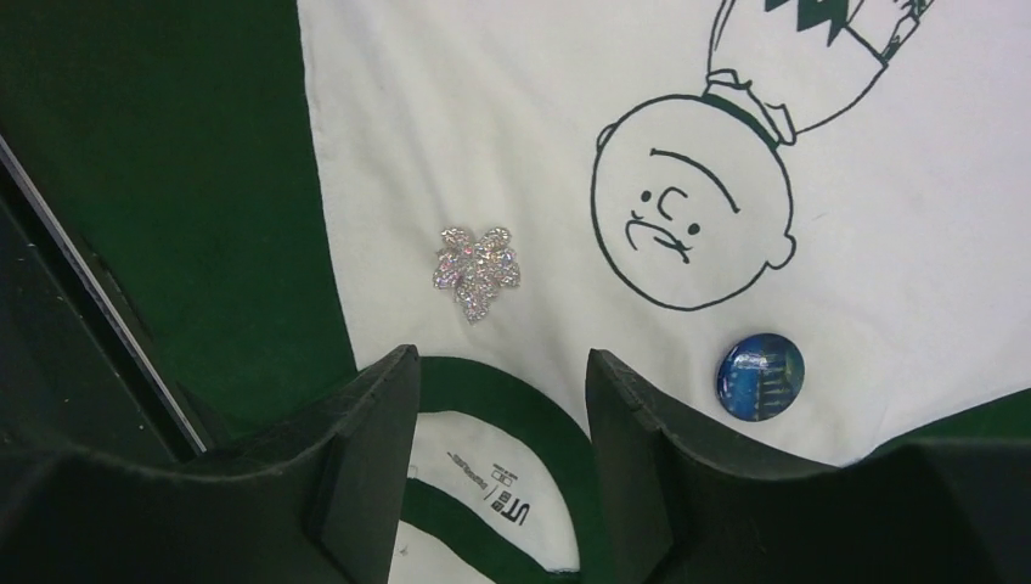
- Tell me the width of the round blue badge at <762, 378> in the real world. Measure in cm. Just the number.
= 4.2
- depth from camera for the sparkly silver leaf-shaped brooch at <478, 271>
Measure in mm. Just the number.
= 236
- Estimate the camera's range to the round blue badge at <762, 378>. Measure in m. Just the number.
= 0.246
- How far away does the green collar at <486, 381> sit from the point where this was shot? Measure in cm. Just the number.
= 24.4
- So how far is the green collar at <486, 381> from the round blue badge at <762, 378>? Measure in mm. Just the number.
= 129
